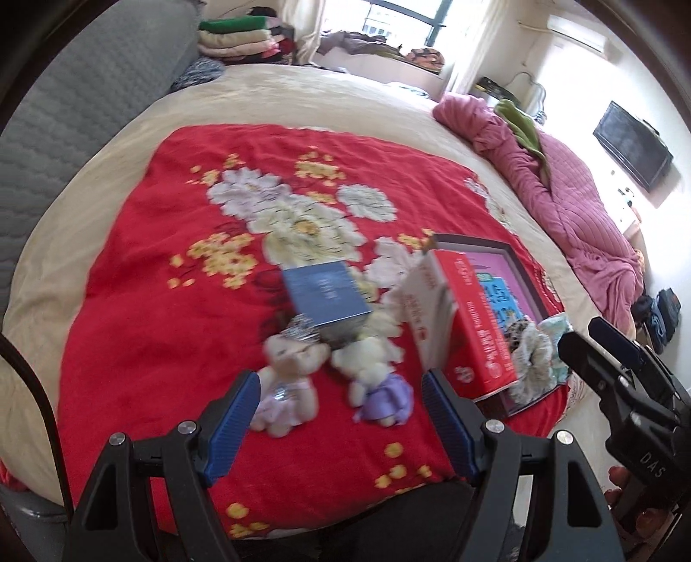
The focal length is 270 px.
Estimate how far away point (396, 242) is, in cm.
41.5
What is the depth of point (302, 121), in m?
0.618
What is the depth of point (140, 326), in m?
0.234
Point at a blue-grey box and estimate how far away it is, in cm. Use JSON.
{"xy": [326, 298], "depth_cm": 26.3}
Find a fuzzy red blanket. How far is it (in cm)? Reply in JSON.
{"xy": [164, 268], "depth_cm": 28.1}
